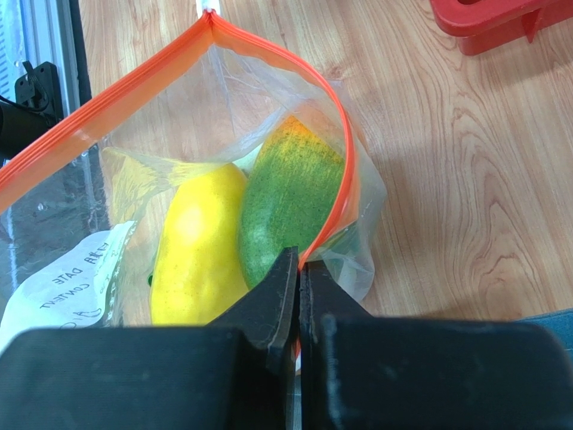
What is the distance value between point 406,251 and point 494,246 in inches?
2.46

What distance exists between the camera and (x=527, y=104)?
27.2 cm

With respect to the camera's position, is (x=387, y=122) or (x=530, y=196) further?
(x=387, y=122)

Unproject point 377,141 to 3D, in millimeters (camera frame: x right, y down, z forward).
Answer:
(75, -60, 316)

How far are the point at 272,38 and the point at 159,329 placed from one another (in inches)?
14.91

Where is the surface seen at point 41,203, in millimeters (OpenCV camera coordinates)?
(-284, -13, 451)

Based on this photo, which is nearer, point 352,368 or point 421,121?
point 352,368

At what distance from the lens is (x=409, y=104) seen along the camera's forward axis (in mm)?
308

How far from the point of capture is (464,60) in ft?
0.96

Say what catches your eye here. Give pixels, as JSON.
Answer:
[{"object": "white label", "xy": [64, 286]}, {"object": "yellow pepper", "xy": [194, 242]}, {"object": "zip strip", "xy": [348, 161]}]

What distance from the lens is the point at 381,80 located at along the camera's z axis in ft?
1.05

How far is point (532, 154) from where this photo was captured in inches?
10.55

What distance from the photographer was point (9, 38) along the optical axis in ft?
1.77

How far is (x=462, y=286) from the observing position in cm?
27.9

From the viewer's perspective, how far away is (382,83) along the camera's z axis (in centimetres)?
31.9

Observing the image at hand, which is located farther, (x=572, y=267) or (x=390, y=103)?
(x=390, y=103)

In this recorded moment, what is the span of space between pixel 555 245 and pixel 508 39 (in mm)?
153

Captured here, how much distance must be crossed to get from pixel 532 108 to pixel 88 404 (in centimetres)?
32.2
